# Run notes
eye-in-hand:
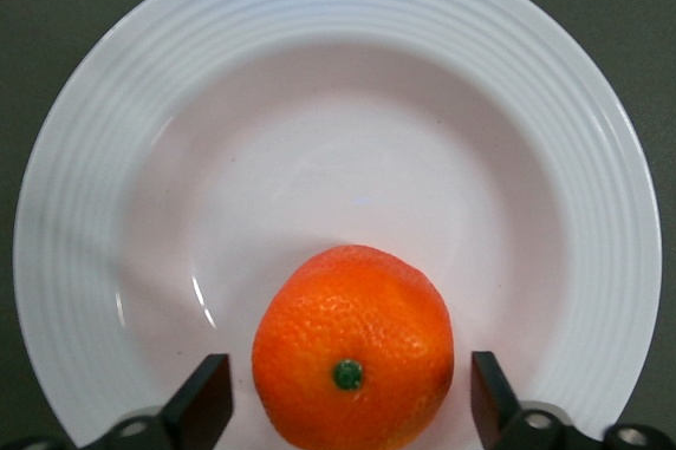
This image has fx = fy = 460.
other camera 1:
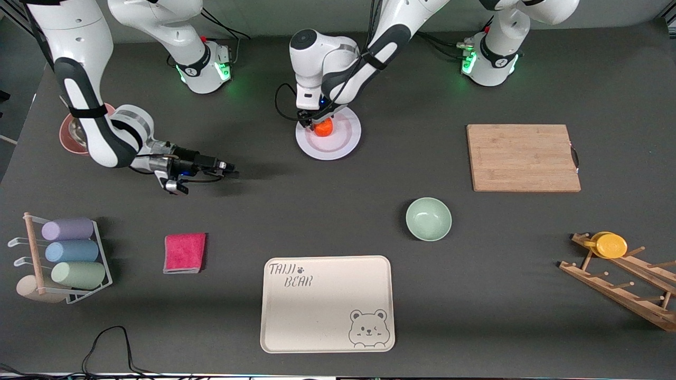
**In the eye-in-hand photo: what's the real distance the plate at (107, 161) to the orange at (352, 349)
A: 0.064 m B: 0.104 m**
B

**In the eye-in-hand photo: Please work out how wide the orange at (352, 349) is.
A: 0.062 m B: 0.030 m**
A

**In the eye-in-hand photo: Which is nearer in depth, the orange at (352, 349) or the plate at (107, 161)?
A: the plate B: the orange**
B

